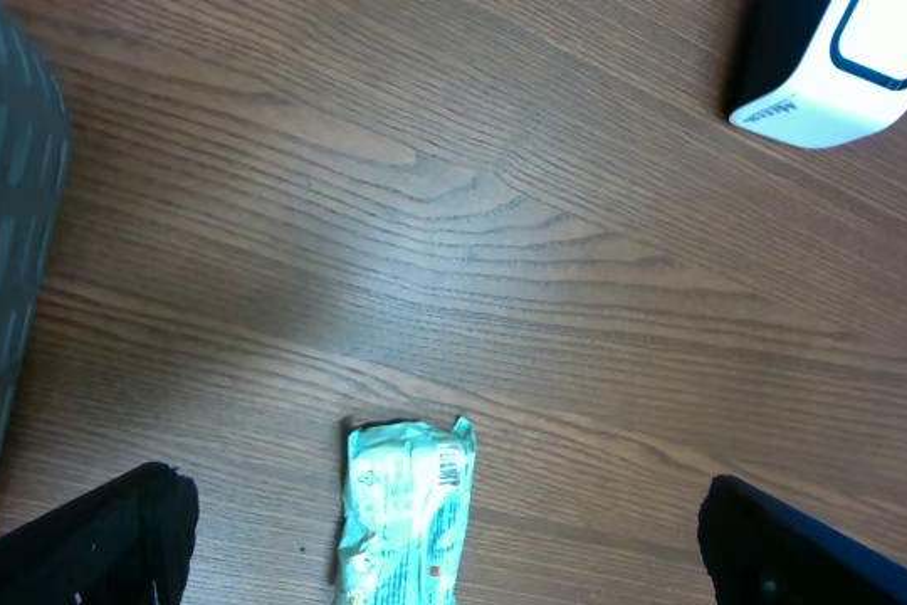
Q1. Based on this wrist cam shot, is the white barcode scanner near (840, 57) left of where the TCP is now?
A1. no

Q2. Find the left/right offset of the green packet near (408, 486) relative to the tips of the gripper. Answer in millimeters.
A2. 18 millimetres to the left

Q3. Determine, in the wrist camera frame, whether the TCP must shift up or down to point straight at the white barcode scanner near (840, 57).
A3. up

Q4. Quick check: fingertips to the white barcode scanner near (840, 57), along the approach axis, how far, in millimeters?
A4. 260 millimetres

